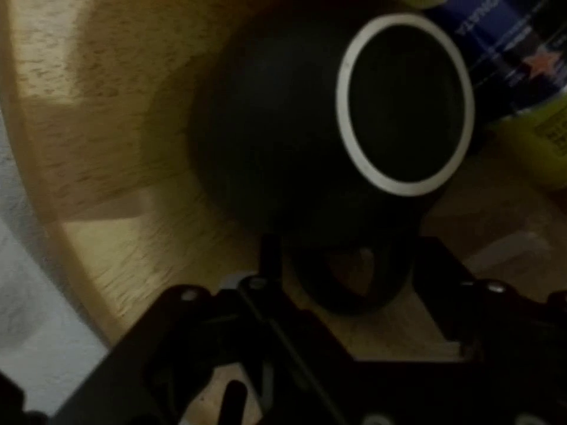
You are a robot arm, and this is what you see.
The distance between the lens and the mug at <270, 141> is 14.8 centimetres.
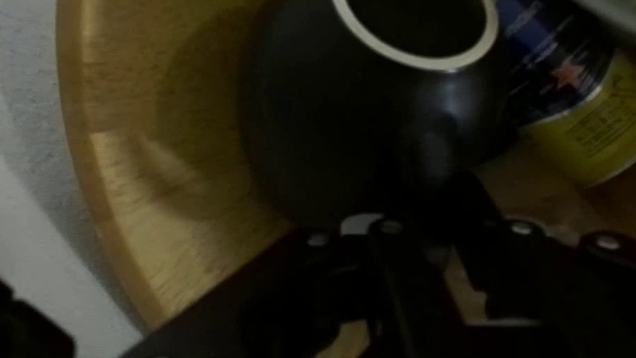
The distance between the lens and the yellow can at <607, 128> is 21.5 centimetres.
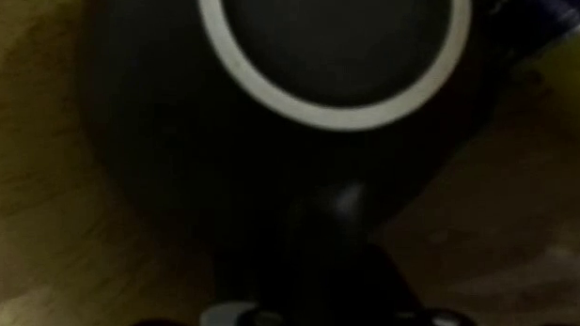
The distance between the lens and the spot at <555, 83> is 20.9 centimetres.
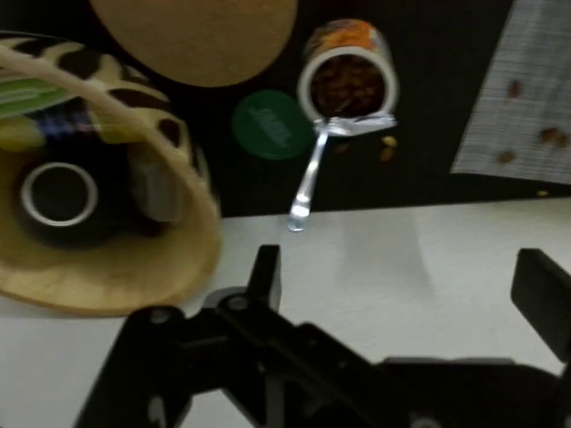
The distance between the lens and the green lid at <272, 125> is 47.0 centimetres.
